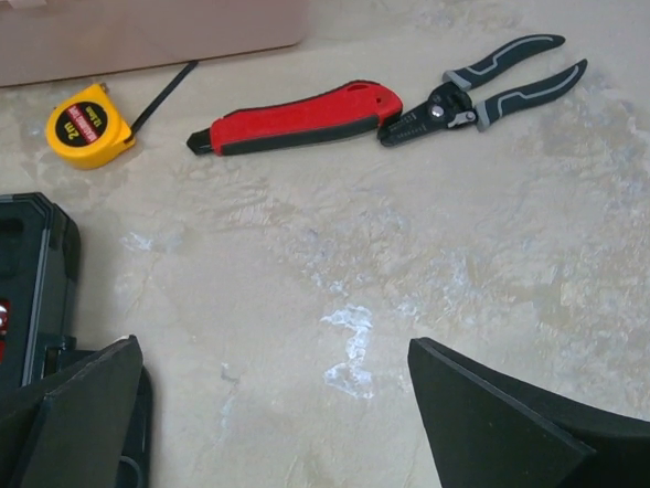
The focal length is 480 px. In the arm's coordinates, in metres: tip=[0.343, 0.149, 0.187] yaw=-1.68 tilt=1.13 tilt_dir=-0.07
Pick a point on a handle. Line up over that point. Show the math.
Handle: at (470, 76)
Going straight down, the gripper lands at: (296, 390)
Gap right in the image ≈ 0.139 m
Gap up in the image ≈ 0.227 m
Image right, in the arm's axes = (cos(yaw), sin(yaw)) = (cos(-1.68), sin(-1.68)) = (-0.109, -0.994)
Image up, in the arm's axes = (-sin(yaw), cos(yaw)) = (0.994, -0.109)
Move = gap right × image right + gap up × image up = 0.139 × (-0.109, -0.994) + 0.227 × (0.994, -0.109) = (0.210, -0.163) m
Goal = tip + move = (0.343, 0.149) + (0.210, -0.163) = (0.553, -0.014) m
Distance to move = √(0.210² + (-0.163)²) = 0.266 m
Lined up before moving (within 0.02 m)? 0.266 ≥ 0.02, so no
